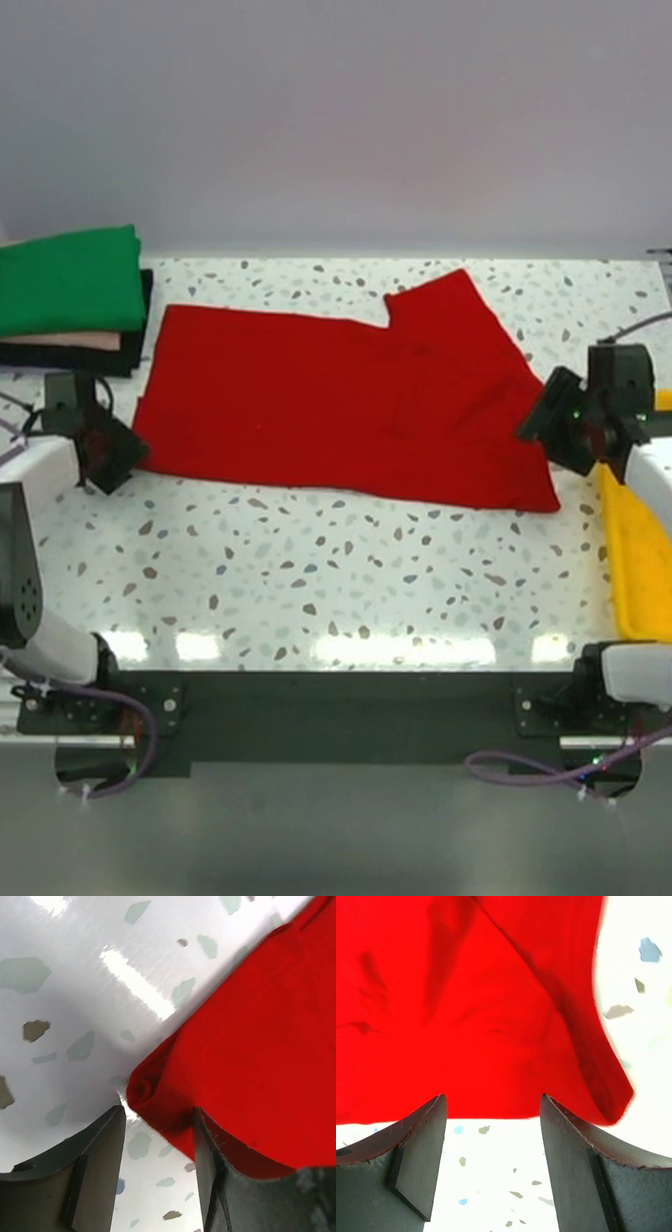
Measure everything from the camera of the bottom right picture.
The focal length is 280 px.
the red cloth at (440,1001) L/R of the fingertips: left
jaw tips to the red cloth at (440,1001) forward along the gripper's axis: 13.4 centimetres
